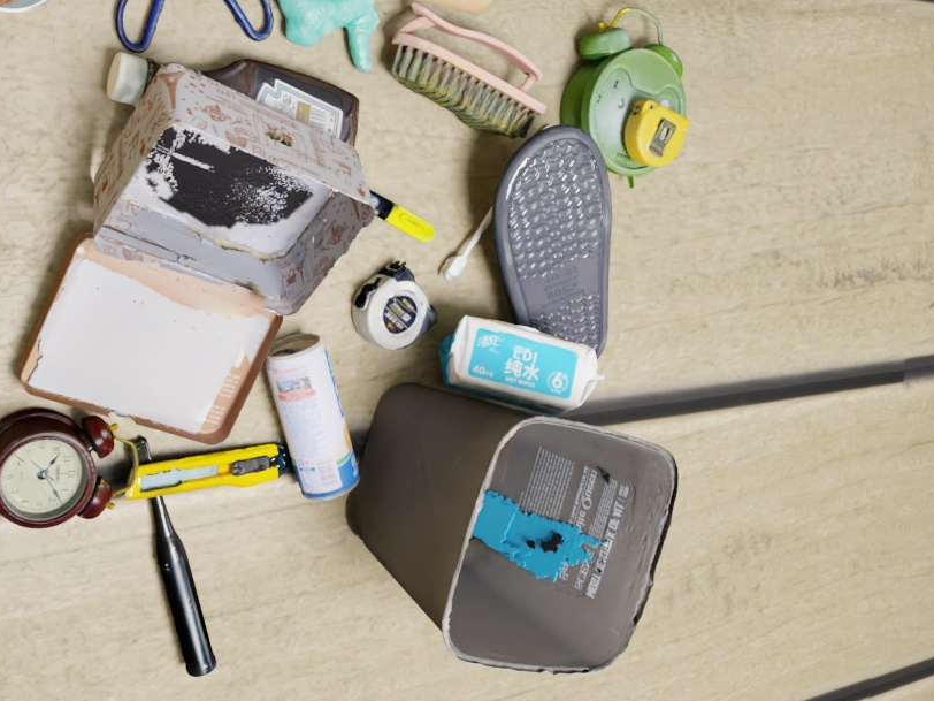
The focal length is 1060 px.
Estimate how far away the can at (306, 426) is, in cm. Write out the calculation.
Opposite edges: (289, 334), (335, 497)
Real size across the line of sight ≈ 14.3 cm
Size in pixels = √((335 - 289)² + (497 - 334)²) = 169 px
Depth = focal length × real size / size in pixels = 1060 × 14.3 / 169 = 89.7 cm
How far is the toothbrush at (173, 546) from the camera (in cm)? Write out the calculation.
Opposite edges: (138, 436), (203, 674)
Real size across the line of sight ≈ 20.4 cm
Size in pixels = √((203 - 138)² + (674 - 436)²) = 247 px
Depth = focal length × real size / size in pixels = 1060 × 20.4 / 247 = 87.5 cm
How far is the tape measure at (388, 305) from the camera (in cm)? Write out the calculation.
Opposite edges: (368, 278), (412, 344)
Real size across the line of sight ≈ 6.9 cm
Size in pixels = √((412 - 368)² + (344 - 278)²) = 79 px
Depth = focal length × real size / size in pixels = 1060 × 6.9 / 79 = 92.6 cm
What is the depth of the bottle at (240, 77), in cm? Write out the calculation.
Opposite edges: (110, 67), (358, 110)
Real size across the line of sight ≈ 19.5 cm
Size in pixels = √((358 - 110)² + (110 - 67)²) = 252 px
Depth = focal length × real size / size in pixels = 1060 × 19.5 / 252 = 82.0 cm
